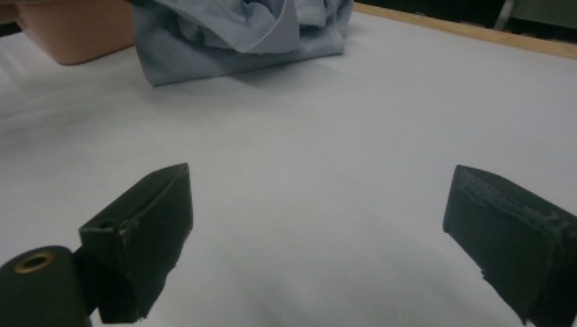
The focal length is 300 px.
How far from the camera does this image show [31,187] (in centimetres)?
22.3

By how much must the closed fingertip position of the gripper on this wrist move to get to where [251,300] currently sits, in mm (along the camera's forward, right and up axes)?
(45, -28, -64)

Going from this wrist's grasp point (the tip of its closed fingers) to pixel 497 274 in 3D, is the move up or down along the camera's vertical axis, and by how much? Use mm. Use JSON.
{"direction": "down", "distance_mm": 19}

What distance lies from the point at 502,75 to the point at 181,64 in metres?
0.332

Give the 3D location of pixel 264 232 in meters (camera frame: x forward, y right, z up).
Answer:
(0.186, -0.014, -0.043)

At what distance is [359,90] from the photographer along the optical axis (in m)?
0.292

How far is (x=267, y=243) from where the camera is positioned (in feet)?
0.590

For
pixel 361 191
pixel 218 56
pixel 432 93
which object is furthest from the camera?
pixel 218 56

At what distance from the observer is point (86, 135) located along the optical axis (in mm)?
263

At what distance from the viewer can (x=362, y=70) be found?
0.320 metres

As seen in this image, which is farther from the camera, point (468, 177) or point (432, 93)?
point (432, 93)

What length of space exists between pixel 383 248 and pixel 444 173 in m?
0.080

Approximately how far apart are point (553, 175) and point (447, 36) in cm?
24.0

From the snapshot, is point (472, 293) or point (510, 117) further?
point (510, 117)

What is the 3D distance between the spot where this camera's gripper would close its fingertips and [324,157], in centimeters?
11.9

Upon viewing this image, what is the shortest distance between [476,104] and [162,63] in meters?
0.308

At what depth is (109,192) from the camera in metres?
0.215

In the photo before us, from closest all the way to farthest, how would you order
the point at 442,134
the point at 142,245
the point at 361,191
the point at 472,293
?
the point at 142,245 < the point at 472,293 < the point at 361,191 < the point at 442,134

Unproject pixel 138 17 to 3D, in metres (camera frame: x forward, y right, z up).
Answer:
(0.276, -0.140, 0.138)

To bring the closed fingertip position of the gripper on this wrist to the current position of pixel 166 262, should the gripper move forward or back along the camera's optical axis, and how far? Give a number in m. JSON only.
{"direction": "back", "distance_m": 0.039}

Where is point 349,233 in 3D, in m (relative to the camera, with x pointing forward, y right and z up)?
(0.182, 0.038, -0.043)

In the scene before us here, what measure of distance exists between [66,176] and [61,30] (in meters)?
0.207

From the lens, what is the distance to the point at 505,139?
0.762 ft

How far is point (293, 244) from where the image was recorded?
17.9 centimetres

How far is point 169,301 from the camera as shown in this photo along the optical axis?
158 millimetres

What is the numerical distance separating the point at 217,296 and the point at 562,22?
1.809 meters

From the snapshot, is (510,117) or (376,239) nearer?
(376,239)
